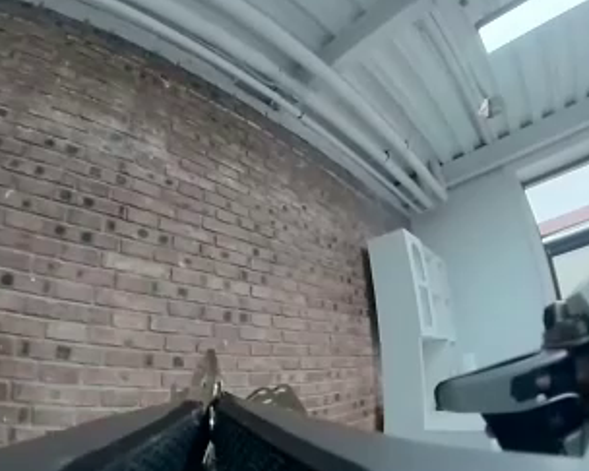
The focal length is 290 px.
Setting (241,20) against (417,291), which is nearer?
(241,20)

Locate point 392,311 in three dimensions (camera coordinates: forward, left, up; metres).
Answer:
(1.756, -0.593, -0.439)

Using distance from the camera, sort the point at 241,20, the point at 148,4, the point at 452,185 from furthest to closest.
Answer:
the point at 452,185
the point at 241,20
the point at 148,4

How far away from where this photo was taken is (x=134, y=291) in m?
0.794

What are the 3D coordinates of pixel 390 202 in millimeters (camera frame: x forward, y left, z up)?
(2896, -927, 315)

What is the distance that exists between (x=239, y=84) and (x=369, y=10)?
888mm

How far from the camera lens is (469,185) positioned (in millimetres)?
2821

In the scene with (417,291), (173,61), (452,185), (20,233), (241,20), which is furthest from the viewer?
(452,185)

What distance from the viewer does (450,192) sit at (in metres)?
2.905

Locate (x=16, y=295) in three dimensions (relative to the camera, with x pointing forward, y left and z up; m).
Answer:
(0.518, 0.707, -0.156)

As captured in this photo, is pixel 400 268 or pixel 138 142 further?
pixel 400 268

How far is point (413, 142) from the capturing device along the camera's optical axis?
267.3 centimetres

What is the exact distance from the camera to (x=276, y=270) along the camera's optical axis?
132.8 cm

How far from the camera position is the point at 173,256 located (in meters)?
0.943

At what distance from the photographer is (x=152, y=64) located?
1176mm

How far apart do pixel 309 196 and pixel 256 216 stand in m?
0.503

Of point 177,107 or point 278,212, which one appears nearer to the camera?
point 177,107

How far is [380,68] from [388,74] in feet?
0.297

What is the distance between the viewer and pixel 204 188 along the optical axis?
115.8 cm

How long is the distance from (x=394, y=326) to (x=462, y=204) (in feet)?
5.585

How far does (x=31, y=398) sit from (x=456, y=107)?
315.0 centimetres

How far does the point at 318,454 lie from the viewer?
0.228 feet

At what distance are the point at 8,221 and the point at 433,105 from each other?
2806 millimetres
